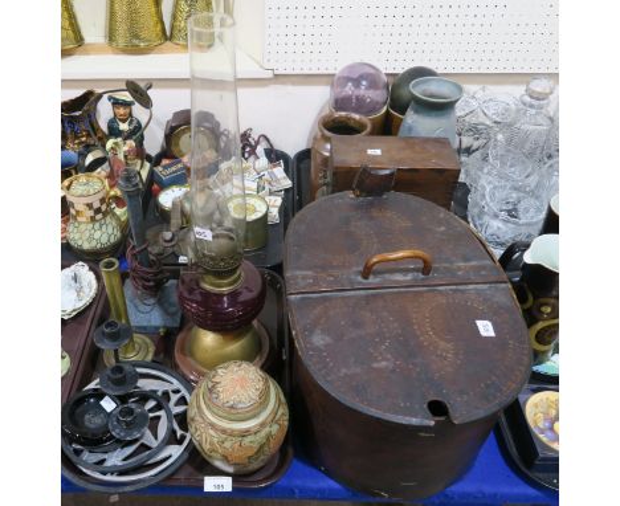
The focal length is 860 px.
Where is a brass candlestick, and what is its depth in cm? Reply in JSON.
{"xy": [121, 315], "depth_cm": 142.3}
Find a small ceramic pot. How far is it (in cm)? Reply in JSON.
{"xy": [237, 417], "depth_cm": 115.7}
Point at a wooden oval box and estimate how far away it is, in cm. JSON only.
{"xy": [398, 341], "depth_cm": 116.6}
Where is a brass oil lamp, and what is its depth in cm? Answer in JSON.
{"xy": [217, 217], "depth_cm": 130.2}
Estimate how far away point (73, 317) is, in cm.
149.2
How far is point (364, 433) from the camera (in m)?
1.132
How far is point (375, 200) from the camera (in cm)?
138.5
